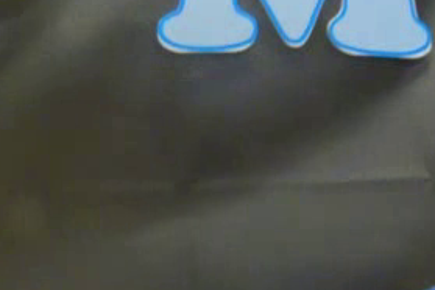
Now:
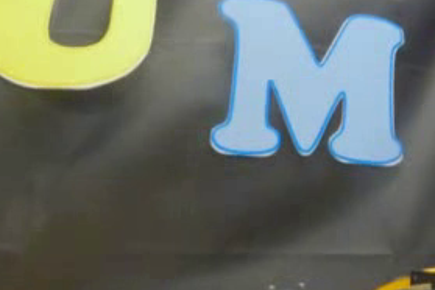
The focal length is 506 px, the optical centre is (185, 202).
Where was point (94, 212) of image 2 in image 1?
[10, 152]
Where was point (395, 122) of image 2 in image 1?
[416, 1]
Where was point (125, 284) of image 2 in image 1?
[62, 245]
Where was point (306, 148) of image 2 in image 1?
[296, 37]
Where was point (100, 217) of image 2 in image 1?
[18, 157]
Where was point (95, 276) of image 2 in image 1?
[22, 238]
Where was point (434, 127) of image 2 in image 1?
out of view
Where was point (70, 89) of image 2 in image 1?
out of view
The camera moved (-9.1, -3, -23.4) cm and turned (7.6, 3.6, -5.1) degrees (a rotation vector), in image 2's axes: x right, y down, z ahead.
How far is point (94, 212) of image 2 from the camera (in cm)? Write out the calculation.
Same point in image 1: (10, 152)
Lens distortion: too large to triangulate
Depth ≈ 77.9 cm
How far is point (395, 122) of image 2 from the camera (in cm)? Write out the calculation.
Same point in image 1: (416, 1)
Lens distortion: too large to triangulate
Depth ≈ 84.5 cm
